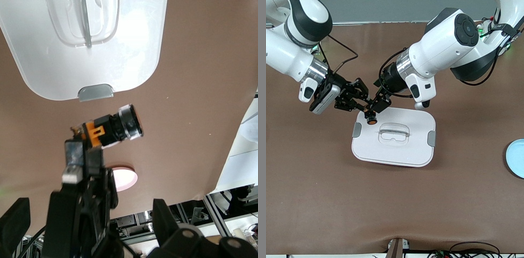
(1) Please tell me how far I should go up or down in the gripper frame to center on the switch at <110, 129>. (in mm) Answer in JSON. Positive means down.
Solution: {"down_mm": -56}
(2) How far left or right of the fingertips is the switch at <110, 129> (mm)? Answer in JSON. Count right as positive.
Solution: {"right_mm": 18}
